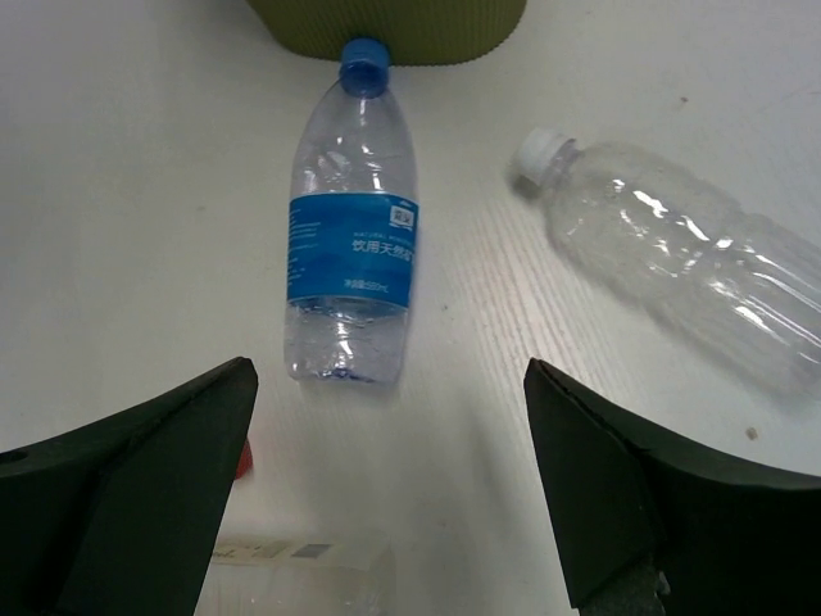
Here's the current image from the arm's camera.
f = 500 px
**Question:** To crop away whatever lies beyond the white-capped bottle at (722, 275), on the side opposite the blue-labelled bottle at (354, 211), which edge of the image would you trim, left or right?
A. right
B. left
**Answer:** A.

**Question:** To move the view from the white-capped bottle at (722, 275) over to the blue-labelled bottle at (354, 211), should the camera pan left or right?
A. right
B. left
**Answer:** B.

